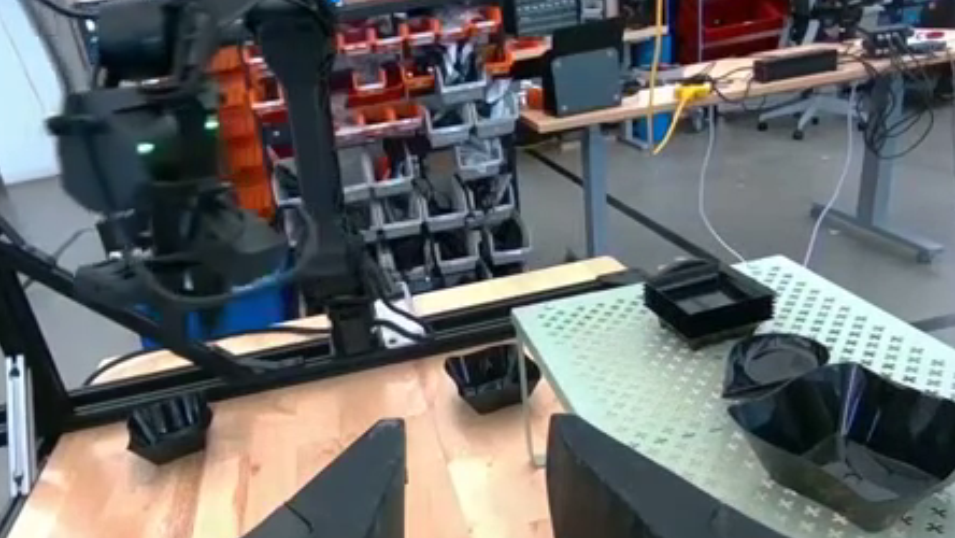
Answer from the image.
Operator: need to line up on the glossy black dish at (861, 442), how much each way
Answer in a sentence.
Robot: Adjust 22.5 cm right and 12.5 cm down.
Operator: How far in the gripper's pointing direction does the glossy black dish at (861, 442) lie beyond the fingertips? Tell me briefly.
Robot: 21.5 cm more.
